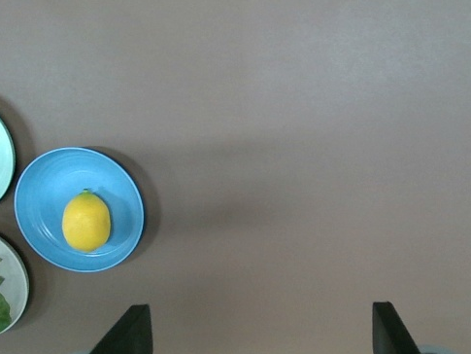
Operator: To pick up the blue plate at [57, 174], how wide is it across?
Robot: I'd estimate 19.7 cm.
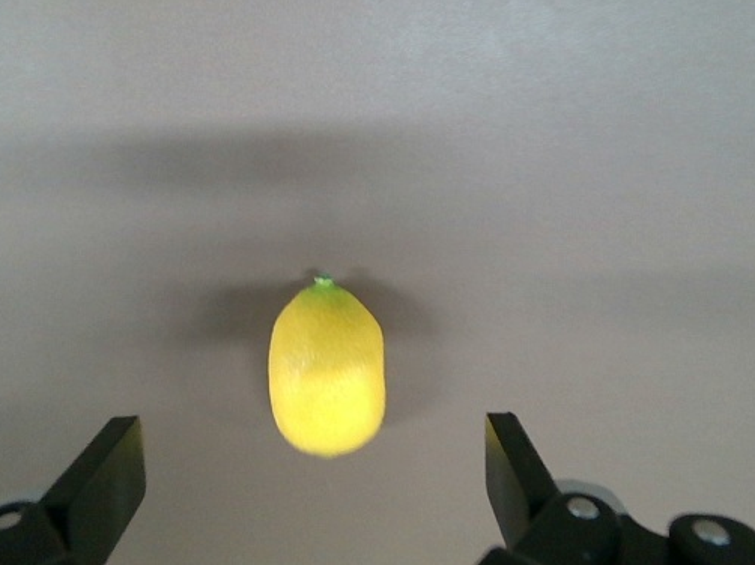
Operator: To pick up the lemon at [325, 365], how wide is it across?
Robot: I'd estimate 5.5 cm.
